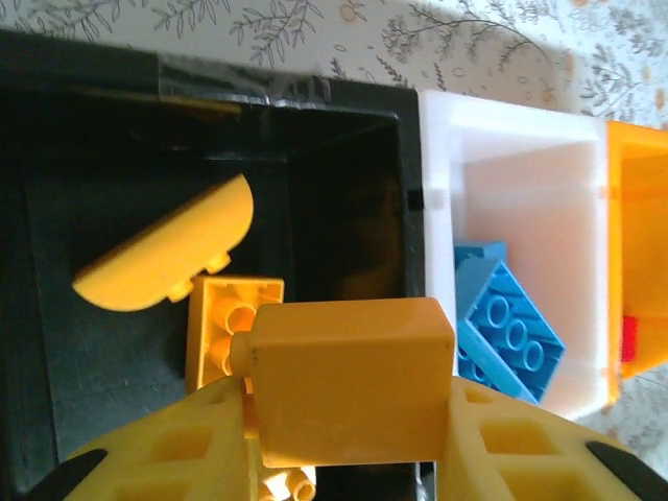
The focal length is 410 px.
Not the length, the width: how wide is the smooth orange-yellow rectangular plastic brick @ (328, 365)?
[A] 0.063 metres
[B] 0.021 metres
[C] 0.108 metres
[D] 0.037 metres
Answer:
D
